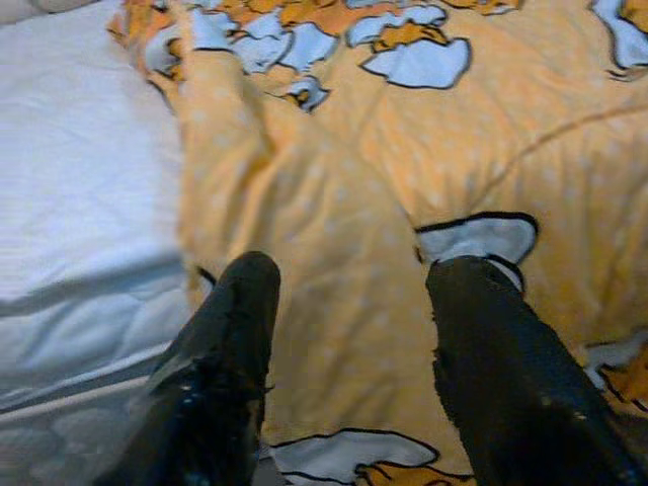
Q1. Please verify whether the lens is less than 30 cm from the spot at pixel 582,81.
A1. no

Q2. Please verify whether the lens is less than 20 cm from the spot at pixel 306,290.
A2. no

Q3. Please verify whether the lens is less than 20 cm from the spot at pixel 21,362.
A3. no

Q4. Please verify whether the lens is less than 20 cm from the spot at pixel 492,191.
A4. no

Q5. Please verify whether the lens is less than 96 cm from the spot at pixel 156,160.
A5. yes

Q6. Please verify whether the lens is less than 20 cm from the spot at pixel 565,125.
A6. no

